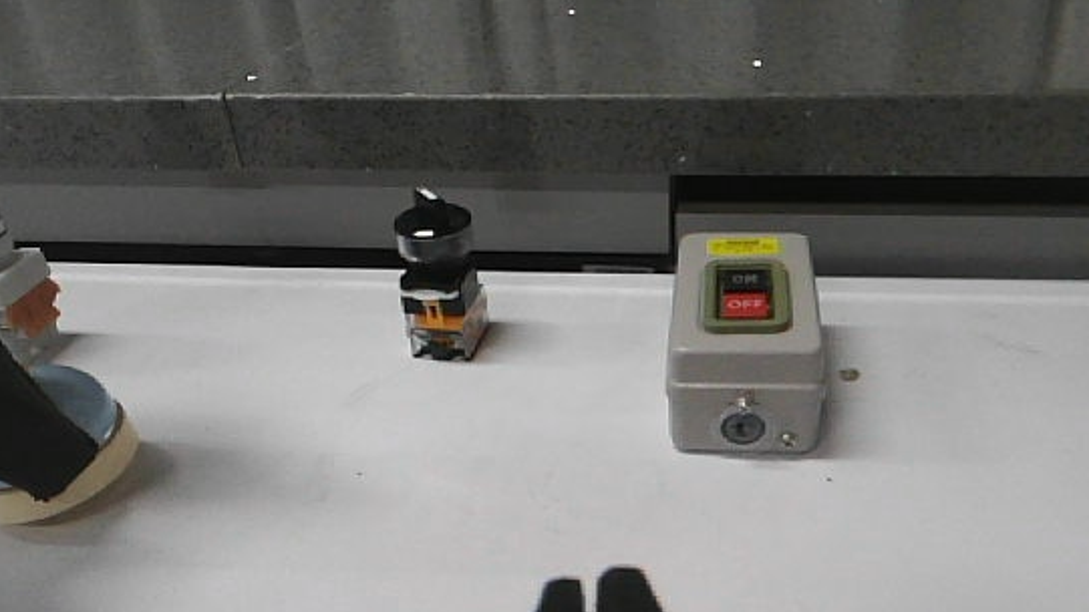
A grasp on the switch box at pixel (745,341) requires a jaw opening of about 2.2 in.
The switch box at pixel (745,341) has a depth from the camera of 14.4 in.
